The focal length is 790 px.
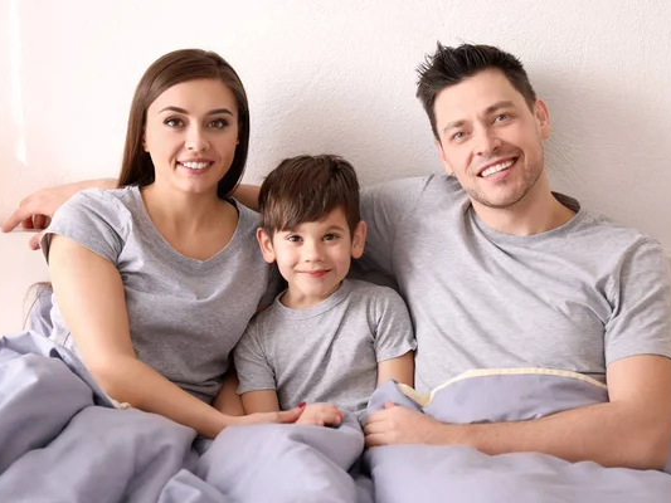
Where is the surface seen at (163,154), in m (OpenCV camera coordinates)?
(-0.32, -0.18, 1.47)

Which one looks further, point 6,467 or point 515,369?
point 515,369

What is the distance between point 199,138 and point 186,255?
223mm

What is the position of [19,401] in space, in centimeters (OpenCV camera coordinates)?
(-43, 20, 107)

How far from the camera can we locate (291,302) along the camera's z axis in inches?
60.7

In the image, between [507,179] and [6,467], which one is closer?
[6,467]

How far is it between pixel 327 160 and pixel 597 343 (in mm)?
597

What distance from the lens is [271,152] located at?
5.77 ft

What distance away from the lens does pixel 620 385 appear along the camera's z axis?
4.16 feet

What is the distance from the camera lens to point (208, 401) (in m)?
1.53

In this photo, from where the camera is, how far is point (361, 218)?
1626mm

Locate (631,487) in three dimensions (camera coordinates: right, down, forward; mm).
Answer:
(404, 322, 1070)

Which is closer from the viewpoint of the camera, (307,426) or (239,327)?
(307,426)

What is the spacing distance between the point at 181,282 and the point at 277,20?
0.62 m

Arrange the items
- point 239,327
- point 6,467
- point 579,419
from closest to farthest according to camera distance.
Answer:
point 6,467 → point 579,419 → point 239,327

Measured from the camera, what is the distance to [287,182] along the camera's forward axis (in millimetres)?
1471

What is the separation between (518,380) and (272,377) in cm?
47

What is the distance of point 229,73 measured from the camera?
1541mm

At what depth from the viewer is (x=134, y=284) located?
4.77 feet

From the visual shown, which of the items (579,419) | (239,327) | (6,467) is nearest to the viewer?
(6,467)

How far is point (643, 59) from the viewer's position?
1.61 m

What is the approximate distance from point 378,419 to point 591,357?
1.25ft

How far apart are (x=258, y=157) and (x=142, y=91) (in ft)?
1.12
